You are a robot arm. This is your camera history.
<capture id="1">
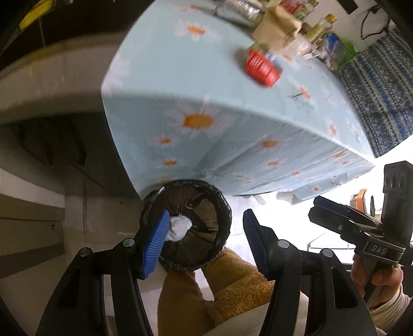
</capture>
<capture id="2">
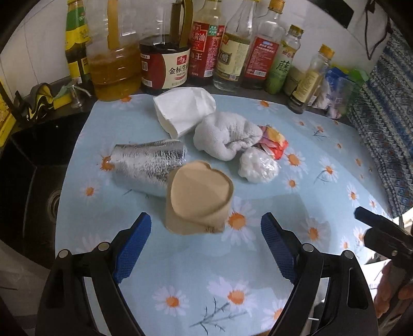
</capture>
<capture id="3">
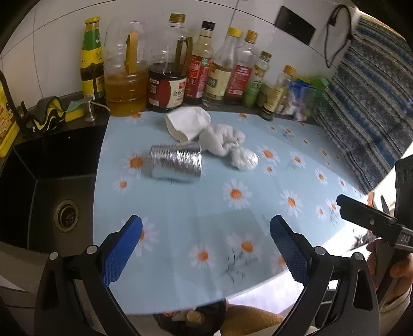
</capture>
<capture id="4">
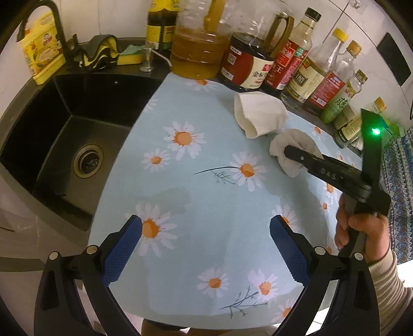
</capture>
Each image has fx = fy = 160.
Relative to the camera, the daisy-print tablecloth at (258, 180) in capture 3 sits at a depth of 32 cm.
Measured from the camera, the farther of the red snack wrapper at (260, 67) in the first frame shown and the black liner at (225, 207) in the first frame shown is the black liner.
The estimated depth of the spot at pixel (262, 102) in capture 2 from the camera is 33 cm.
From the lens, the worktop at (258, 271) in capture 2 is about 16 cm away.
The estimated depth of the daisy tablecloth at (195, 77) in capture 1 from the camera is 11 cm.
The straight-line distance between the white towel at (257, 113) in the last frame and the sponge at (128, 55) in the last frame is 32 cm.
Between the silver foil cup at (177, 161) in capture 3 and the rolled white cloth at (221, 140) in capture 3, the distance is 11 cm.
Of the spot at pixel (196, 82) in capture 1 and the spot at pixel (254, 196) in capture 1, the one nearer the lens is the spot at pixel (196, 82) in capture 1.
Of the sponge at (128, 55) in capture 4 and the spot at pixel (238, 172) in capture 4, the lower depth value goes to the spot at pixel (238, 172) in capture 4.
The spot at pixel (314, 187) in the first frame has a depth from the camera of 66 cm.
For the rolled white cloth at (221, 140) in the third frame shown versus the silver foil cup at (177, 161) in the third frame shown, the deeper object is the rolled white cloth.
